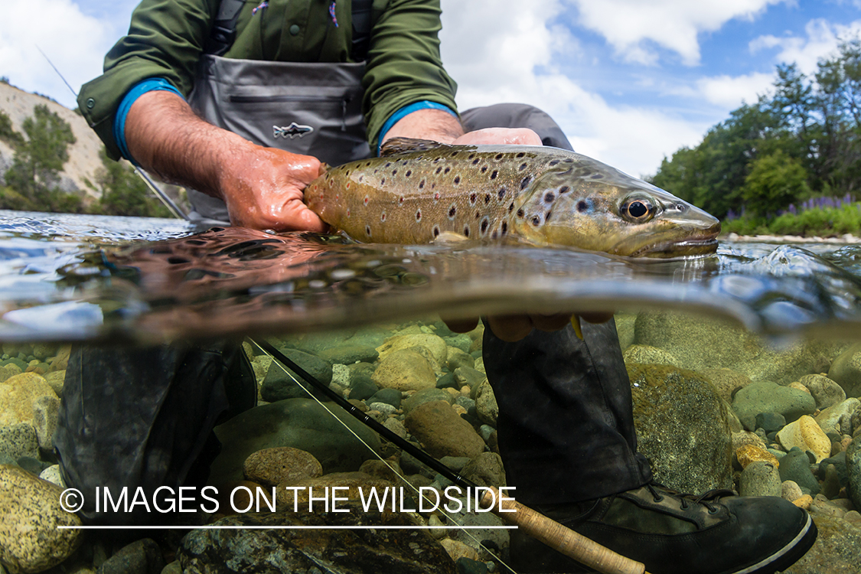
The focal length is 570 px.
What depth would a depth sensor at the camera report for the brown trout at (508, 200)?
A: 81.6 centimeters
B: 49.4 centimeters
B
From where this photo was taken, how far away is the blue shirt cuff at (128, 105)?
A: 54.2 centimeters
B: 84.5 centimeters
B
The spot at (336, 435) — depth?
A: 67.5 centimeters
B: 45.2 centimeters
B
how far away is the spot at (115, 438) from the camera in this shot
A: 76.0 centimeters
B: 41.1 centimeters
B
What distance separates the blue shirt cuff at (128, 105) from the brown trout at (508, 200)?
A: 45.1 centimeters
B: 21.6 centimeters
C: 31.2 centimeters
D: 65.3 centimeters
D
What is the direct line distance between the spot at (336, 435) and the spot at (115, 438)?
A: 10.0 centimeters
B: 6.3 centimeters
C: 15.9 centimeters
C
So how far away from us is the spot at (357, 461) in this picture?
A: 31.3 centimeters
B: 44.0 centimeters
B
